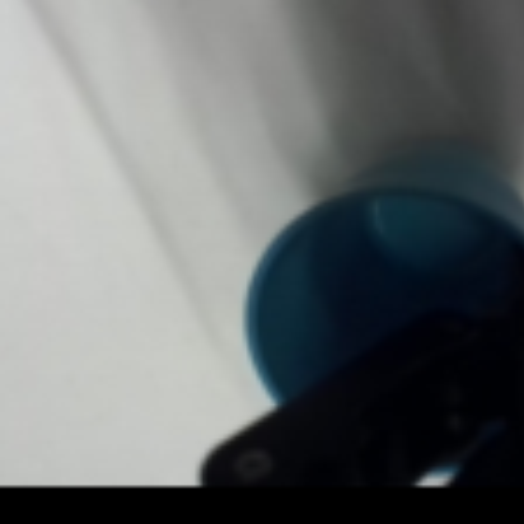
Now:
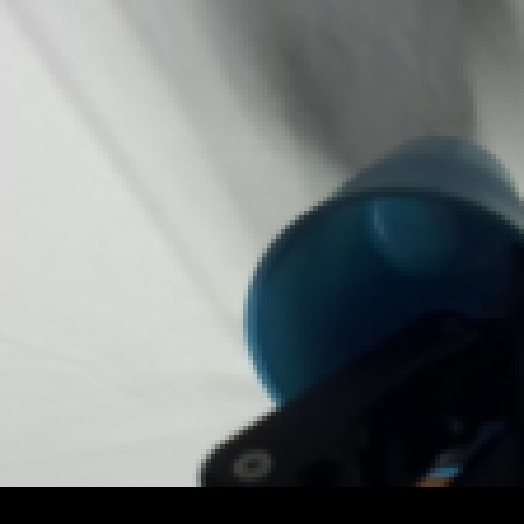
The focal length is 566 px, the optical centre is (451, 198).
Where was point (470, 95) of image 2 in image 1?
hidden
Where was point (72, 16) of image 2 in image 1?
[40, 252]
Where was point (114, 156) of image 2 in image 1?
[68, 371]
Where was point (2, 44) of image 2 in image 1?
out of view
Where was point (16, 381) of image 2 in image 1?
out of view
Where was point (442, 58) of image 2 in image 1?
hidden
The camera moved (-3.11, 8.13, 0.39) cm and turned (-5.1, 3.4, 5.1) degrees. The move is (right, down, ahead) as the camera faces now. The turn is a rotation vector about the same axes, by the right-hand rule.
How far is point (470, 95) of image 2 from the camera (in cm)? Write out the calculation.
In image 1: hidden, so can't triangulate
Estimated depth ≈ 22.8 cm
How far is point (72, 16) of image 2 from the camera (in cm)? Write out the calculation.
In image 1: (40, 252)
Lens distortion: small
Without the rotation = (40, 252) rotated by (5.1, -3.4, -5.1) degrees = (-6, 242)
Parallax in y = 242 - 16 = 226 px
Pixels from centre = 242 - 198 = 44 px
Depth = (focal length × move down - pixels from centre × move ahead) / parallax = (566 × 8.13 - 44 × 0.39) / 226 = (4601.58 - 17.16) / 226 = 4584.42 / 226 = 20.3 cm
